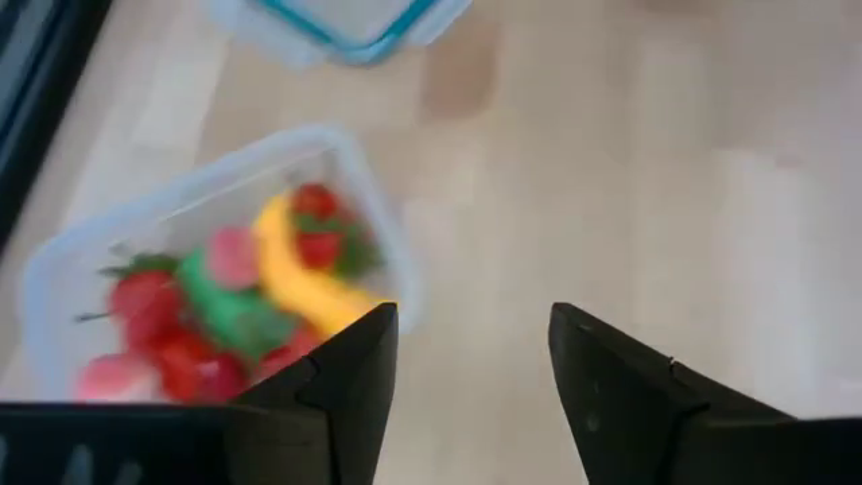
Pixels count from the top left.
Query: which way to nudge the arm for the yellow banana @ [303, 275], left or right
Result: left
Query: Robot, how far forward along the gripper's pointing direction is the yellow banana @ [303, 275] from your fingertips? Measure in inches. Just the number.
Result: 4
